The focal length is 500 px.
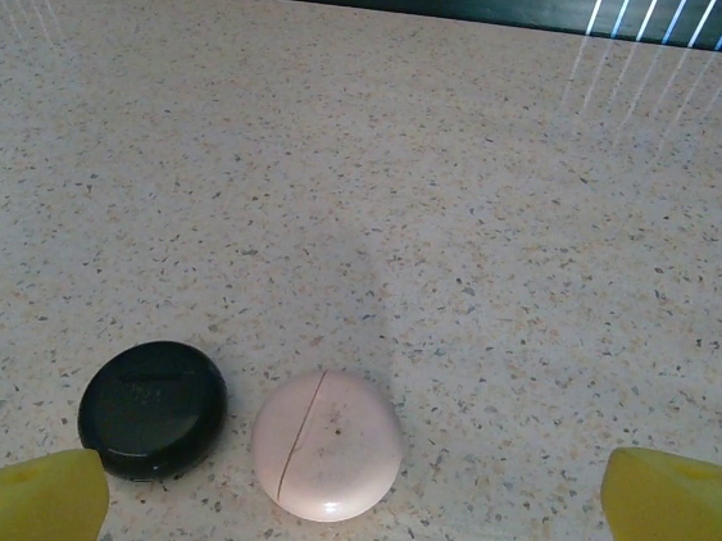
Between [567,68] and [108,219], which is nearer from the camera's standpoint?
[108,219]

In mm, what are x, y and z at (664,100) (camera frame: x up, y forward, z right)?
(111, 334, 198)

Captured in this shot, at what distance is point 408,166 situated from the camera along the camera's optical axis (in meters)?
0.28

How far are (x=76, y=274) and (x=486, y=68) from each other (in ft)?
0.96

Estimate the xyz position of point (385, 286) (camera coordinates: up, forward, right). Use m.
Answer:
(-0.007, 0.224, 0.011)

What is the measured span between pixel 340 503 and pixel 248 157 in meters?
0.20

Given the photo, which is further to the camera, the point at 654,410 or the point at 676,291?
the point at 676,291

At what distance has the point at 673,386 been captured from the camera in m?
0.19

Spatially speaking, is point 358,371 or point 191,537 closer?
point 191,537

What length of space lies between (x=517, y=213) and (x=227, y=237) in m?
0.14

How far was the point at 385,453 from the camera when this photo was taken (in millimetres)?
154

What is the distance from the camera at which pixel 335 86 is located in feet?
1.11

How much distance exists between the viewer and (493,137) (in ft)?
0.99

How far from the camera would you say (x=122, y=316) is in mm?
209

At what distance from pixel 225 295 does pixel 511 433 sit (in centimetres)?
12.9

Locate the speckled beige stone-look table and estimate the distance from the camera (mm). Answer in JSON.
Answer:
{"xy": [446, 168], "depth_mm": 281}

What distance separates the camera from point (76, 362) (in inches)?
7.63

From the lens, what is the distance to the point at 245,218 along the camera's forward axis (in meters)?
0.25
